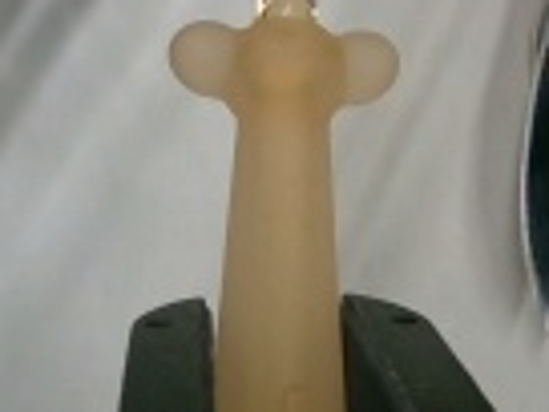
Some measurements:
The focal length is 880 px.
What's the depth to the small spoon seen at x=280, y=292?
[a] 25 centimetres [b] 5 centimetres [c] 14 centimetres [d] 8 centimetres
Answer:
[d] 8 centimetres
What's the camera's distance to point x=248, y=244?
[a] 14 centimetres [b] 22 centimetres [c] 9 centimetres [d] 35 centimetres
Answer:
[c] 9 centimetres
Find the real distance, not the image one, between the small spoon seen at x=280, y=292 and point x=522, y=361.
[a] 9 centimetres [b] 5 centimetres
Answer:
[a] 9 centimetres
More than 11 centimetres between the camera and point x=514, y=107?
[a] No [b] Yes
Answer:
[b] Yes
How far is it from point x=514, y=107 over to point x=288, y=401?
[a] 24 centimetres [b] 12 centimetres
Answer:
[b] 12 centimetres
